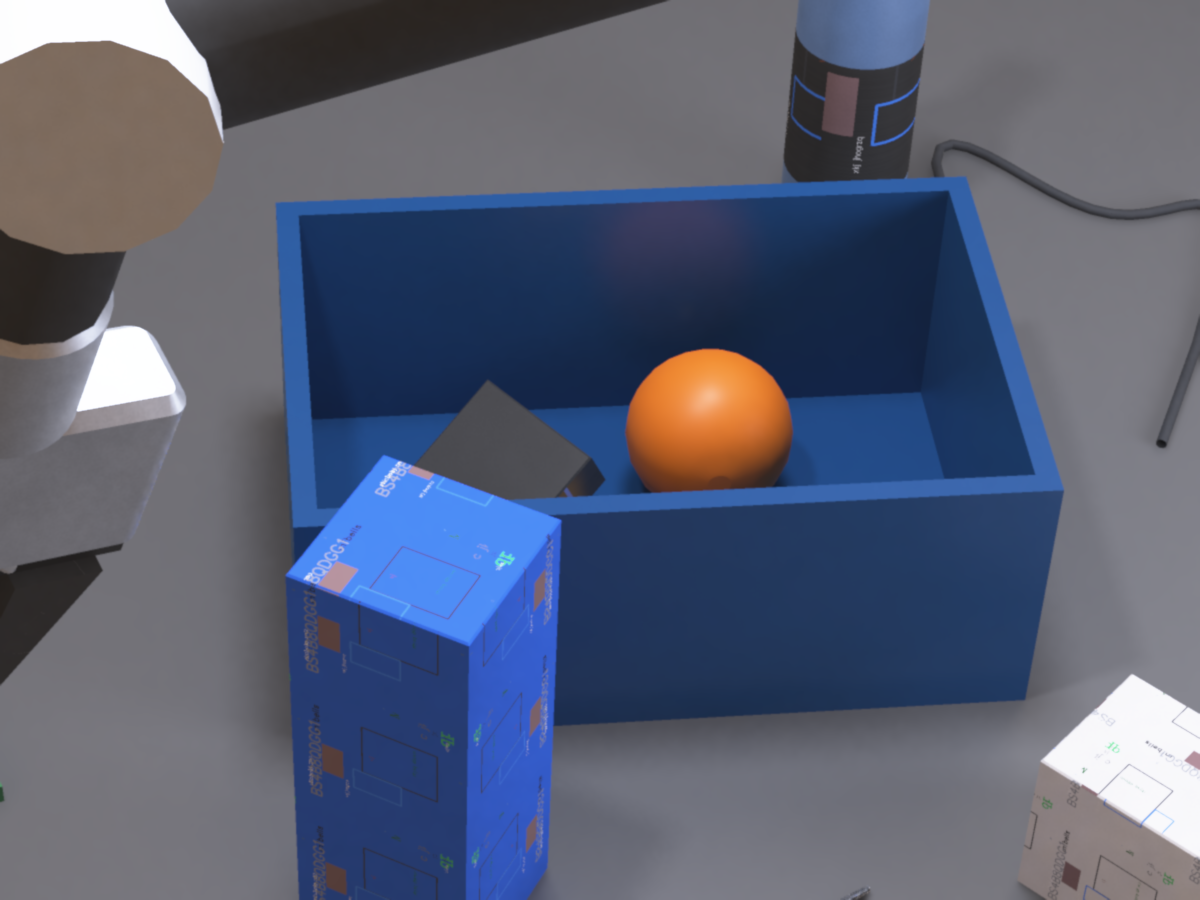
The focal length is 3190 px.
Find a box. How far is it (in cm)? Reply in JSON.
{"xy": [423, 693], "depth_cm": 110.3}
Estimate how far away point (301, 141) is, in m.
1.591
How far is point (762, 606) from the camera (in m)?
1.272
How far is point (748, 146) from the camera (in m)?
1.601
